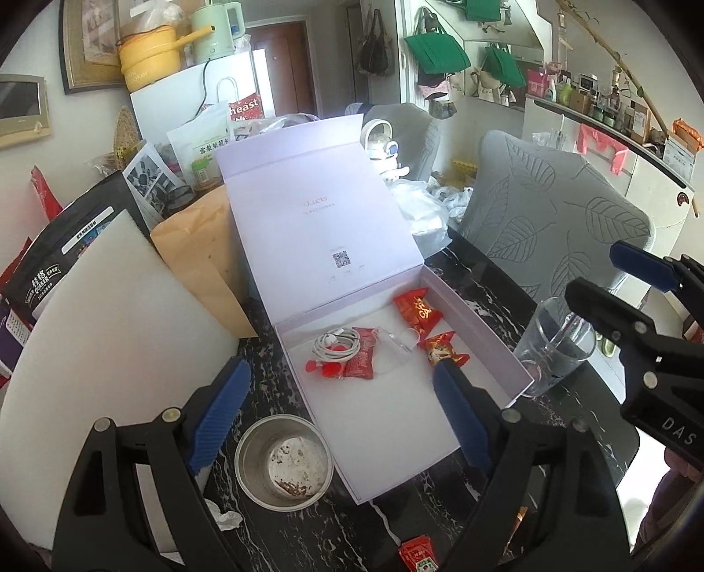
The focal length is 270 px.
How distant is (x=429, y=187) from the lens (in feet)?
6.655

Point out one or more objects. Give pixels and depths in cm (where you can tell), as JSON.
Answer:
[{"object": "open lilac box", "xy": [484, 335], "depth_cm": 29.2}, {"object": "white board", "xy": [110, 330]}, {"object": "red sachet", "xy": [418, 555]}, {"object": "clear glass", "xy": [555, 348]}, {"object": "steel bowl", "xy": [284, 458], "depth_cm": 24.9}, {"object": "brown paper bag", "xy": [203, 255], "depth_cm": 26.6}]

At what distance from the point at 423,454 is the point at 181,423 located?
0.266 m

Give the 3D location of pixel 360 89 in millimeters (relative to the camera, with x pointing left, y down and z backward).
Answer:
(-199, -2147, -2432)

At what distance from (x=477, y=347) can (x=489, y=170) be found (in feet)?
1.367

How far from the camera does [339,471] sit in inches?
7.59

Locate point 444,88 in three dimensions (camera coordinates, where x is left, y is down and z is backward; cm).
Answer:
(-71.9, -137.2, -144.0)

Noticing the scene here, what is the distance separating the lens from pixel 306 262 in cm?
33.7

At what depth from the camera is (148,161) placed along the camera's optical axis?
0.446 meters

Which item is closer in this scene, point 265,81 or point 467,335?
point 467,335

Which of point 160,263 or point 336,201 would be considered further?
point 336,201

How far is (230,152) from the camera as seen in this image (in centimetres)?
31.2

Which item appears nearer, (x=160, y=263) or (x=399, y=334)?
(x=160, y=263)

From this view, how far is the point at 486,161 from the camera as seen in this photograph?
49.9 cm

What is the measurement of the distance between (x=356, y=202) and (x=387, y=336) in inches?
7.41

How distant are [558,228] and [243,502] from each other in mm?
676

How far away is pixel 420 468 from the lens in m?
0.230

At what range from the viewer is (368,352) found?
1.088 feet
